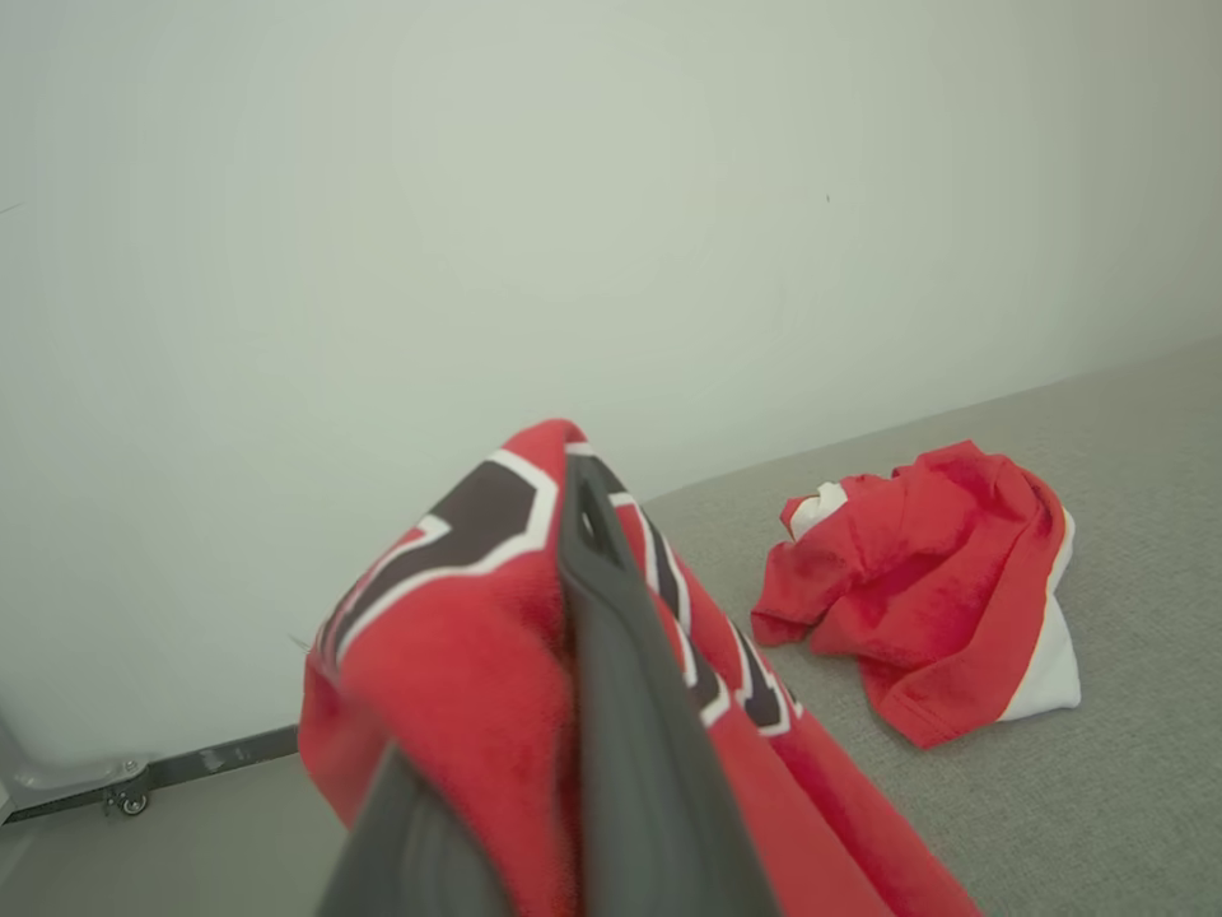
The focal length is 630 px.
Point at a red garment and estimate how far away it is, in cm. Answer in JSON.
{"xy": [918, 564], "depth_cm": 35.2}
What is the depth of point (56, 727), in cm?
100.6
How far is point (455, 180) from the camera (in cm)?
77.8
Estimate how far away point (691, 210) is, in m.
0.796
